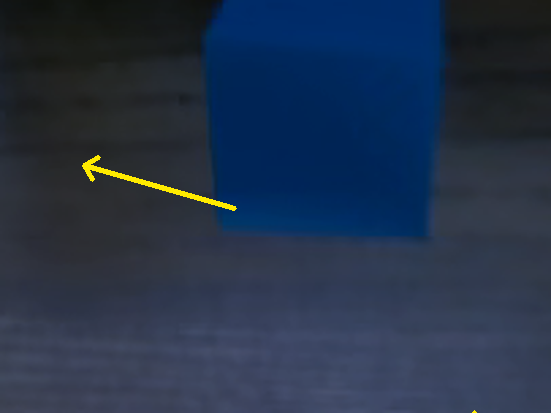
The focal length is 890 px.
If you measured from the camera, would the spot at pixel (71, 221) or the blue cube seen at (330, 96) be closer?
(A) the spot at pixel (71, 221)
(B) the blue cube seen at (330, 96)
(B) the blue cube seen at (330, 96)
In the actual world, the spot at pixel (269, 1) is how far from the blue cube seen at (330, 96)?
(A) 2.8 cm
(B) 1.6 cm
(B) 1.6 cm
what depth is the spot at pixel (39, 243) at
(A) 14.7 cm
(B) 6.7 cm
(A) 14.7 cm
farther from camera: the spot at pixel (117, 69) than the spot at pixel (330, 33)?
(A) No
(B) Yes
(B) Yes
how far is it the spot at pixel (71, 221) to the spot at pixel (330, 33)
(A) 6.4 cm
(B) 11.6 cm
(A) 6.4 cm
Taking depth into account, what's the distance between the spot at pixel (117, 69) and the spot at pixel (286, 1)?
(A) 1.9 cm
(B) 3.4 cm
(B) 3.4 cm
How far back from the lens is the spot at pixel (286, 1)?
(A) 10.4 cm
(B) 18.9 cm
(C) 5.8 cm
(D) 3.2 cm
(A) 10.4 cm
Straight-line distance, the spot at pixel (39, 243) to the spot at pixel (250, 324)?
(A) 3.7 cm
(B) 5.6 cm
(A) 3.7 cm
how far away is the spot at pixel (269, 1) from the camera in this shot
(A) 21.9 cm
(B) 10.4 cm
(B) 10.4 cm
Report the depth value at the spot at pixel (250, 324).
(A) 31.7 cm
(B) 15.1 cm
(B) 15.1 cm
